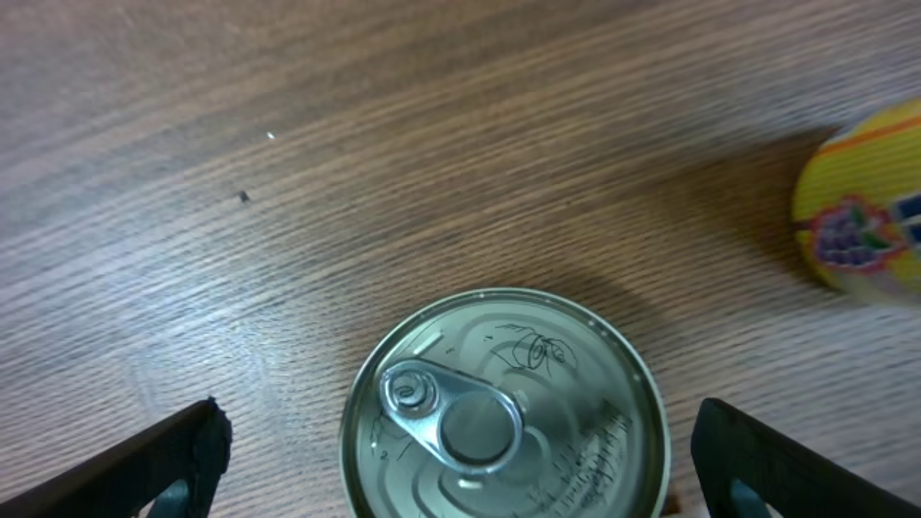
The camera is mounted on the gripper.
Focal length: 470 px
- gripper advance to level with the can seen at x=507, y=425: 0.011 meters
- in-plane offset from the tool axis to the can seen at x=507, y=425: 0.012 meters to the right, then 0.011 meters down
